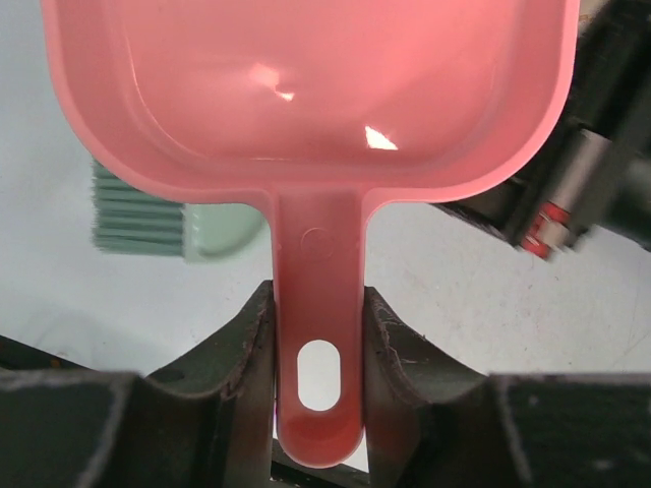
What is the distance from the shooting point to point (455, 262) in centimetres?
41.5

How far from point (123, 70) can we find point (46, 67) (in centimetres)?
24.5

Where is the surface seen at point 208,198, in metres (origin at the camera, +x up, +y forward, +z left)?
(0.012, 0.118, 0.032)

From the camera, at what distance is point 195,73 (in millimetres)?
138

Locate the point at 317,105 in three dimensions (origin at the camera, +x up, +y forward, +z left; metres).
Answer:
(0.045, 0.141, 0.002)

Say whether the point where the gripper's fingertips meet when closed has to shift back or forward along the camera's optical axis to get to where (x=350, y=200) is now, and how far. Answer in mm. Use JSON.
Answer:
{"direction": "back", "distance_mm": 31}

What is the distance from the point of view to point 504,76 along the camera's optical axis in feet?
0.447

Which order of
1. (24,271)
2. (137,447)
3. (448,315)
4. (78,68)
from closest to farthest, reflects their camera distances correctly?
(137,447) < (78,68) < (24,271) < (448,315)

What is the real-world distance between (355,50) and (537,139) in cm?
6.2

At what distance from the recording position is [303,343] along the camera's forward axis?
0.121 metres

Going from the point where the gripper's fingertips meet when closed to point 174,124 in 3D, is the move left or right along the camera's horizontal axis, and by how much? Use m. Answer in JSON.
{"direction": "left", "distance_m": 0.049}

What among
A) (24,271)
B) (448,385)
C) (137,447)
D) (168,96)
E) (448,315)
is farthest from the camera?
(448,315)

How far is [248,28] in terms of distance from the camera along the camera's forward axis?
13.7cm

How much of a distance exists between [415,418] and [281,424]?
0.273ft

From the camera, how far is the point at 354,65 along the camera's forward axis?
14.0cm

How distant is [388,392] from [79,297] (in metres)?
0.302

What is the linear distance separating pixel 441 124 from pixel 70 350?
29.4 cm

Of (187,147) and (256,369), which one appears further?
(187,147)

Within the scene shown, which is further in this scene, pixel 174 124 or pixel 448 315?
pixel 448 315

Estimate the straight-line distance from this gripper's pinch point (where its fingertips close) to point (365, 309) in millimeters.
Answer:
31

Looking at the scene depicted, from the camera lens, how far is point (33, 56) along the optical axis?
31.7 centimetres

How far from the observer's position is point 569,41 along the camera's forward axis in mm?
117

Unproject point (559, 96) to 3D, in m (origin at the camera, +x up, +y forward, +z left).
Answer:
(0.040, 0.118, -0.064)

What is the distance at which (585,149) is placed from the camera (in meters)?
0.158

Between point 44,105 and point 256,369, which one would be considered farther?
point 44,105

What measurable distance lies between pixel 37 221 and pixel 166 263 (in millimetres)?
91

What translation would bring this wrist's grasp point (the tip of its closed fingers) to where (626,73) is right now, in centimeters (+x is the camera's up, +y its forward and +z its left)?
(8.0, 0.7, -10.9)
